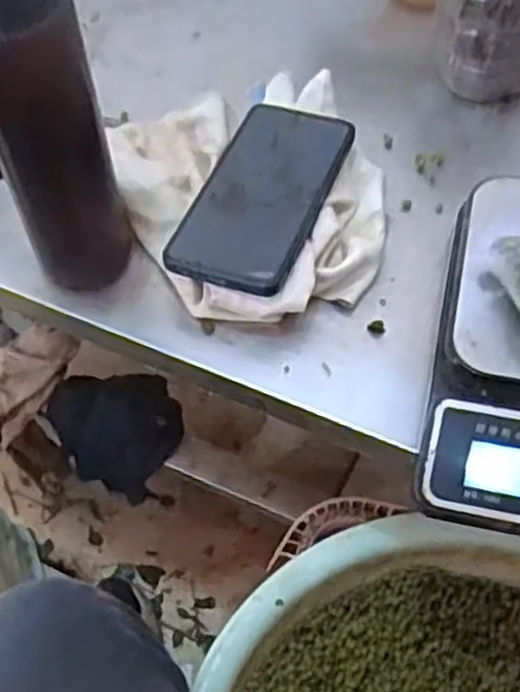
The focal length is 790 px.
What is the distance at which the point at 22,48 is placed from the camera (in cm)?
41.8

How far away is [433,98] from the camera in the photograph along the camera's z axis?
62.7cm

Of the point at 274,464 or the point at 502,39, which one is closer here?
the point at 502,39

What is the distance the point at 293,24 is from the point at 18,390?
39.3cm

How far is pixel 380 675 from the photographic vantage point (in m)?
0.53

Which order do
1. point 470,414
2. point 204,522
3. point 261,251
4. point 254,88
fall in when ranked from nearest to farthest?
1. point 470,414
2. point 261,251
3. point 254,88
4. point 204,522

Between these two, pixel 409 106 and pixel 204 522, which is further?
pixel 204 522

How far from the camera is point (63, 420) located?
0.74 metres

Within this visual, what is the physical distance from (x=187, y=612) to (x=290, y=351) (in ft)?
1.52

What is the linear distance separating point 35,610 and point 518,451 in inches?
10.69

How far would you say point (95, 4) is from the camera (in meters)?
0.71

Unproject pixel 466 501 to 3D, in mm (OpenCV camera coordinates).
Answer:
(114, 87, 426)

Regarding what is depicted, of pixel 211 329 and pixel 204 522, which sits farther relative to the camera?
pixel 204 522

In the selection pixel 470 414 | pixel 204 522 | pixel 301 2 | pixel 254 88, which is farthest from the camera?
pixel 204 522

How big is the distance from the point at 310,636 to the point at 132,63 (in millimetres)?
461

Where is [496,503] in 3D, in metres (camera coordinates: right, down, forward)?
(0.130, 0.088, 0.426)

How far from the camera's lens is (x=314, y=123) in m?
0.57

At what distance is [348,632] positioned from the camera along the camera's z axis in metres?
0.55

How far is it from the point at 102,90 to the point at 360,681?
47.9 centimetres

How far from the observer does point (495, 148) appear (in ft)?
1.96

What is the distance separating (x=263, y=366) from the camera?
0.50 metres

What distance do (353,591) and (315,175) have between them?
293mm

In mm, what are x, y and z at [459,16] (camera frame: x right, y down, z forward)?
(136, -218, 585)
